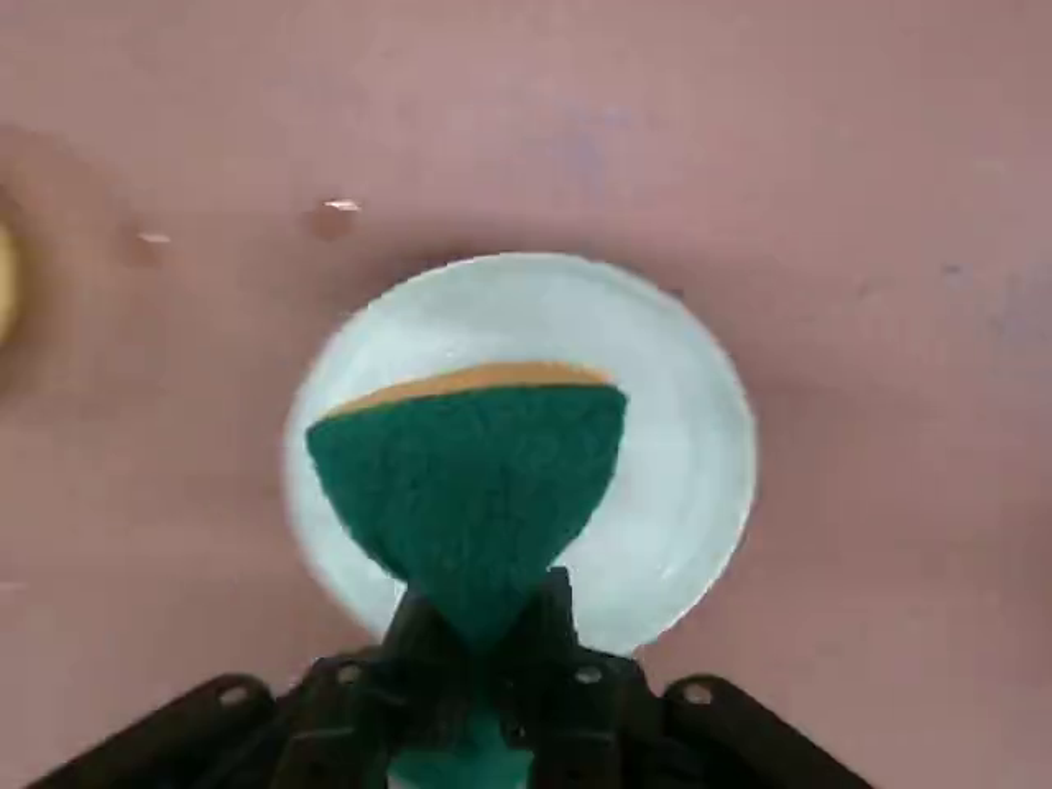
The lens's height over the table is 247 mm.
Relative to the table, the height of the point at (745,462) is 18 mm.
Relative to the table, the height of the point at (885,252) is 0 mm.
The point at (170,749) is 182 mm above the table.
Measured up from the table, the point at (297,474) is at 18 mm.
